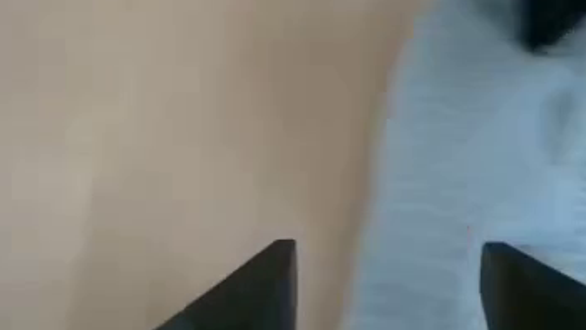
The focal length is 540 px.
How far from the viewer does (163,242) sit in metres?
0.159

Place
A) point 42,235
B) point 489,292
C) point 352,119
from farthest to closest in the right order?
point 352,119 → point 42,235 → point 489,292

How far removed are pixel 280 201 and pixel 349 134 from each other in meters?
0.034

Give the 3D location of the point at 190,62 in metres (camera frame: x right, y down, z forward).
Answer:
(-0.032, -0.032, 0.174)

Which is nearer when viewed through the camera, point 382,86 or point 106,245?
point 106,245

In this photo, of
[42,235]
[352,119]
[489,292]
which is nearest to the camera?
[489,292]

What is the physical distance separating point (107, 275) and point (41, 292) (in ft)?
0.055

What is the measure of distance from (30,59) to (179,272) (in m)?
0.074

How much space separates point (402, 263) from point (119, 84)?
10.4 centimetres

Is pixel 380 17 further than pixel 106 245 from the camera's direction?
Yes

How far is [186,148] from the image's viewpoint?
167mm

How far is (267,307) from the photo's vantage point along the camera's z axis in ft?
0.246

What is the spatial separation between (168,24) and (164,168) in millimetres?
46

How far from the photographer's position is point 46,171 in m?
0.154

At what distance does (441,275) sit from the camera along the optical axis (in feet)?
0.576

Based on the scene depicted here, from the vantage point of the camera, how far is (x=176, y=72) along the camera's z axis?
17.2 centimetres

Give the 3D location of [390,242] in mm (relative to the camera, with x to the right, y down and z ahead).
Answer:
(33, 26, 177)

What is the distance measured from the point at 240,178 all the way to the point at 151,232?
3.1 cm

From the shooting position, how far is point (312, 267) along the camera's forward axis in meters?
0.170

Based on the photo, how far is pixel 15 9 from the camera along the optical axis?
0.162 m

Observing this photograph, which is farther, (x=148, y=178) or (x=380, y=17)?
(x=380, y=17)

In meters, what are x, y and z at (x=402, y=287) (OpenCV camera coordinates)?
(0.036, 0.040, 0.174)

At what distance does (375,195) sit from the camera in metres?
0.182
